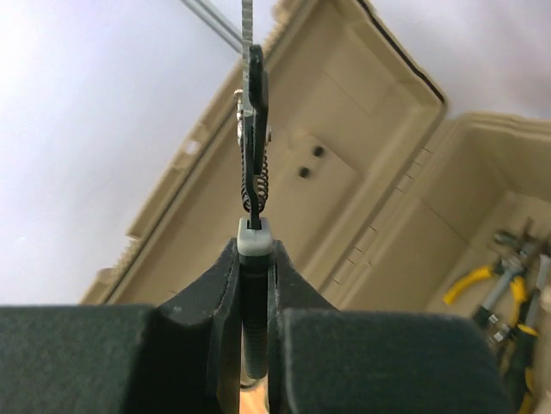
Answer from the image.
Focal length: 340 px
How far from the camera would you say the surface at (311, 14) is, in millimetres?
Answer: about 329 millimetres
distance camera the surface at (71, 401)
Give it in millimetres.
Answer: about 29 millimetres
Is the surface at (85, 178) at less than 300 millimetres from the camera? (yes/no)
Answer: no
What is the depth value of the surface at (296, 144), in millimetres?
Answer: about 371 millimetres
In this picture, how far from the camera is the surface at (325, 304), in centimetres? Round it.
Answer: about 8 centimetres
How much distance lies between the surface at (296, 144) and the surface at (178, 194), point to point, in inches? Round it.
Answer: about 5 inches
